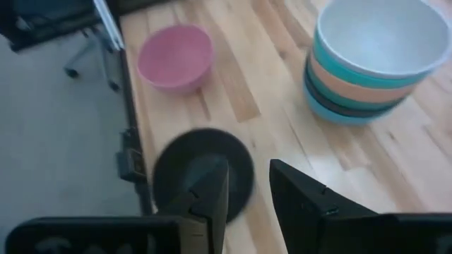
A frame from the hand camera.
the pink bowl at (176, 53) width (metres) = 0.142
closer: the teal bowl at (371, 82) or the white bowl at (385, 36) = teal bowl
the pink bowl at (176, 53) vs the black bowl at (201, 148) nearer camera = black bowl
